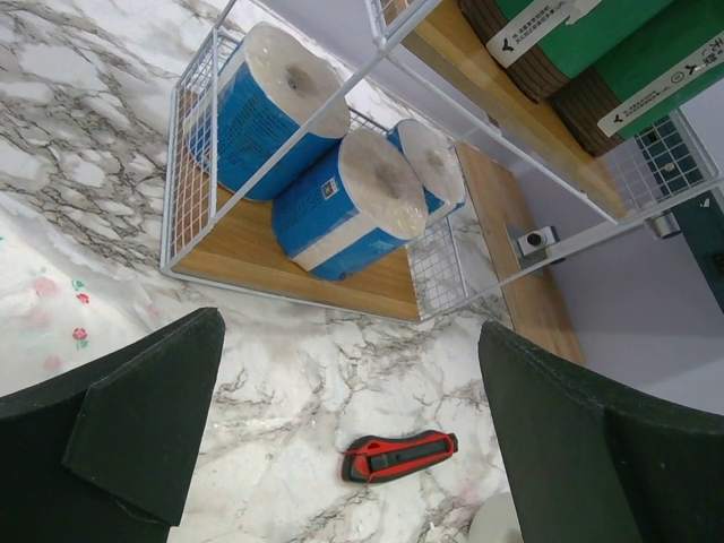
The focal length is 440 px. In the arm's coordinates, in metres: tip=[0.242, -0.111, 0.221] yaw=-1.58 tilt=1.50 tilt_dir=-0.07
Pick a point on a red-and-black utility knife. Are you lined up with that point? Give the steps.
Red-and-black utility knife: pixel (376, 458)
Going straight down, the gripper lands at: (129, 446)
Gap right in the image ~ 0.198 m
Gap up in the image ~ 0.019 m (measured parallel to the ground, though from here the point appears below the landing spot)
Image right, in the arm's axes = (cos(yaw), sin(yaw)) = (cos(-1.58), sin(-1.58)) = (-0.009, -1.000)
Image up, in the arm's axes = (-sin(yaw), cos(yaw)) = (1.000, -0.009)
Move = gap right * image right + gap up * image up = 0.198 * (-0.009, -1.000) + 0.019 * (1.000, -0.009) = (0.017, -0.198) m
Target = tip + move = (0.242, -0.111) + (0.017, -0.198) = (0.259, -0.309) m
Length of the move = sqrt(0.017**2 + (-0.198)**2) = 0.199 m
Lined up (within 0.02 m)? 0.199 >= 0.02, so no
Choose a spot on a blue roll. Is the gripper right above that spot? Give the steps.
Blue roll: pixel (436, 164)
Going straight down, the gripper lands at: (129, 446)
Gap right in the image ~ 0.194 m
Gap up in the image ~ 0.306 m
Image right, in the arm's axes = (cos(yaw), sin(yaw)) = (cos(-1.58), sin(-1.58)) = (-0.009, -1.000)
Image up, in the arm's axes = (-sin(yaw), cos(yaw)) = (1.000, -0.009)
Move = gap right * image right + gap up * image up = 0.194 * (-0.009, -1.000) + 0.306 * (1.000, -0.009) = (0.304, -0.197) m
Target = tip + move = (0.242, -0.111) + (0.304, -0.197) = (0.546, -0.308) m
Length of the move = sqrt(0.304**2 + (-0.197)**2) = 0.362 m
Lined up (within 0.02 m)? 0.362 >= 0.02, so no
